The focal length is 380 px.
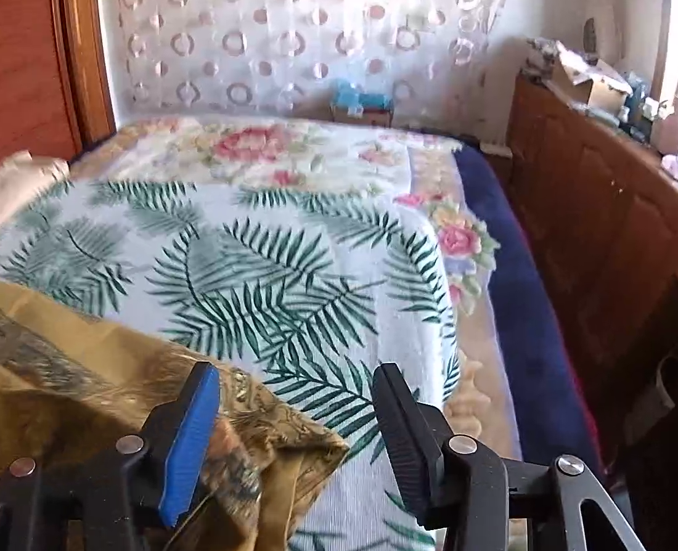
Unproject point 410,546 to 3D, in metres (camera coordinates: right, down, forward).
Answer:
(0.040, 0.137, 0.156)

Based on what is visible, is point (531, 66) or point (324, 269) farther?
point (531, 66)

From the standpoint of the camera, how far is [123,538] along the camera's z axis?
1.73 inches

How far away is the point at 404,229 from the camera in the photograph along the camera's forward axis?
0.365 m

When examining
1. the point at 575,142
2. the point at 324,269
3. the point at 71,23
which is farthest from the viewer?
the point at 575,142

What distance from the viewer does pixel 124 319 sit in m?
0.258

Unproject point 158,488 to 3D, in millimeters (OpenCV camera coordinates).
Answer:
(-34, 42, 60)

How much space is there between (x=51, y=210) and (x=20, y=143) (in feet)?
2.946

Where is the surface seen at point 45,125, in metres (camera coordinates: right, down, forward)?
(-1.006, -0.532, 0.966)

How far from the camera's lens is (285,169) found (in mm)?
1043

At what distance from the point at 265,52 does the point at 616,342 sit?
80.14 inches

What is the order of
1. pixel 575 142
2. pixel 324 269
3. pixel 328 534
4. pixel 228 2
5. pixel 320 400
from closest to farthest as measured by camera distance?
pixel 328 534, pixel 320 400, pixel 324 269, pixel 575 142, pixel 228 2

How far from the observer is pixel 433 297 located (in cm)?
29.6

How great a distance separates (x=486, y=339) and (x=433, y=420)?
54.9cm

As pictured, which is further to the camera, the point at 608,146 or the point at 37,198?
the point at 608,146

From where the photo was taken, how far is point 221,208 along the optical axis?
1.246ft

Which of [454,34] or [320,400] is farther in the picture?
[454,34]

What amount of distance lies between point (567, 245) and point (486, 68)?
1052mm

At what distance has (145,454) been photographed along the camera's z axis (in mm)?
67

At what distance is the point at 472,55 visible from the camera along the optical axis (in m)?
1.663

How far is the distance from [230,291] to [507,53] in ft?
6.728

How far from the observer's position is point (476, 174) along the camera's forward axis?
3.716 feet

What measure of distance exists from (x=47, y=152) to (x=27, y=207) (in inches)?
37.01
